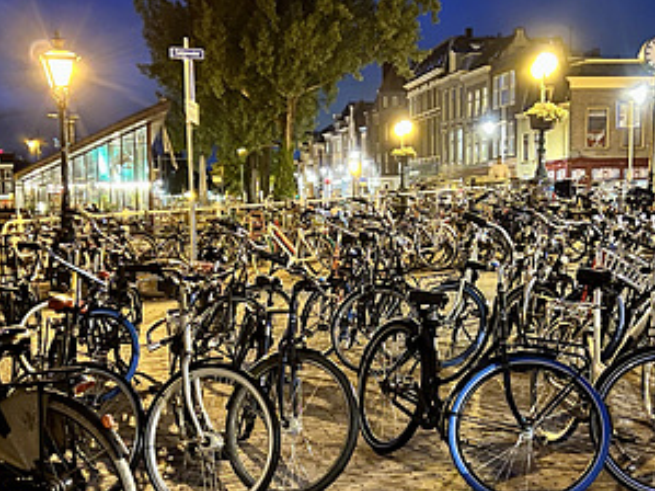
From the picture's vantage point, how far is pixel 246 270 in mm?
13278

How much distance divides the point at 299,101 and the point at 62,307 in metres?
22.9

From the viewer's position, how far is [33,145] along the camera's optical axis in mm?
42041

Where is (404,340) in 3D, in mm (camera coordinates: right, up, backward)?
(488, -607, -5776)

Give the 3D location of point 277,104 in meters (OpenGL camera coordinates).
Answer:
(-1.37, 3.87, -25.85)

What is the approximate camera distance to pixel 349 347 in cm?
795

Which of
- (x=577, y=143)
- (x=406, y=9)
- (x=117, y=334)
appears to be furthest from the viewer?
(x=577, y=143)

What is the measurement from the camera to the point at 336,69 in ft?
84.1

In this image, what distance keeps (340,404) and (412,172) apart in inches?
2177

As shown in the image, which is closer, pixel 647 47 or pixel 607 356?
pixel 607 356

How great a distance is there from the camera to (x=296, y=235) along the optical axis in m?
15.3

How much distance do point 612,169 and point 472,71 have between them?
12.9 metres

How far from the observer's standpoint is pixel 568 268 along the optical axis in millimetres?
9447

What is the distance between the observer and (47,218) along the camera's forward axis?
17117mm

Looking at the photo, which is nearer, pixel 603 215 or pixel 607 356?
pixel 607 356

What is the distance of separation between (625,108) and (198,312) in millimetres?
37861

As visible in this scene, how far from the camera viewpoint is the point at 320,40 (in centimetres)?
2454

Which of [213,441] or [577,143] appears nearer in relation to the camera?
[213,441]

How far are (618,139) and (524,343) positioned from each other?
38.2m

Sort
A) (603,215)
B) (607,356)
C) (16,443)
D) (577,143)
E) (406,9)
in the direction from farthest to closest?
(577,143) > (406,9) > (603,215) > (607,356) > (16,443)

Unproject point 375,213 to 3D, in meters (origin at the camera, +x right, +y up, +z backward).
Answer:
(0.80, 0.51, -15.16)

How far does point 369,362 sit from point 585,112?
3724 centimetres

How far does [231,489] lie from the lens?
4822 mm
